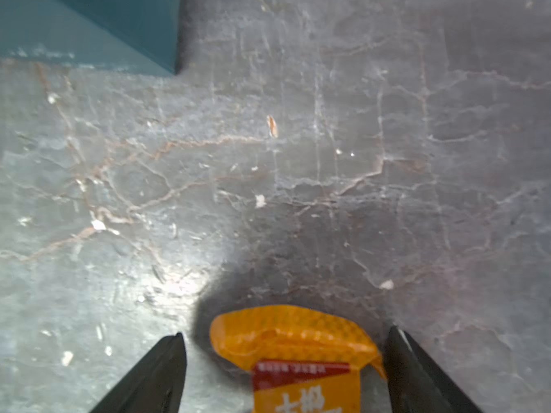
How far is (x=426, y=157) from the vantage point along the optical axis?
3.61 inches

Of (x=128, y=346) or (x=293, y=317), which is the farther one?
(x=128, y=346)

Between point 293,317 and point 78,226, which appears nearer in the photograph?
point 293,317

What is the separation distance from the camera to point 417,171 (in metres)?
0.09

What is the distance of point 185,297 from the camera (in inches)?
4.21

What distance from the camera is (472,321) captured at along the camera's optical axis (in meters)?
0.10

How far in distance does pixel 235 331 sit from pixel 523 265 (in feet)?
0.32

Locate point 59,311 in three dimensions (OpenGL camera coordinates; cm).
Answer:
(-8.8, -4.0, -11.4)

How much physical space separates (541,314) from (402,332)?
0.156 feet

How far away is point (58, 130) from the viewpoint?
0.11 meters

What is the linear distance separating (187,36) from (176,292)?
0.09m

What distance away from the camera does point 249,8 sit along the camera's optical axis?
9.4cm

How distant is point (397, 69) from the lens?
0.296 feet

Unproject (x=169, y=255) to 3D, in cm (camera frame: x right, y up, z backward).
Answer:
(-4.0, -1.7, -10.6)

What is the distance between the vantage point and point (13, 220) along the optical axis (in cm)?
11.3

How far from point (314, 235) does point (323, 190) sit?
0.01 m

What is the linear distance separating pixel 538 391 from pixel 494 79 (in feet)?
0.33

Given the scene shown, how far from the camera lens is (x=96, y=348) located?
0.11 metres

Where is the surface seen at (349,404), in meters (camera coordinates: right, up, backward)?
(0.022, -0.055, -0.083)

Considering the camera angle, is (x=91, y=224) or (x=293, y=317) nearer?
(x=293, y=317)

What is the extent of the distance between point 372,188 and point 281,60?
0.05m
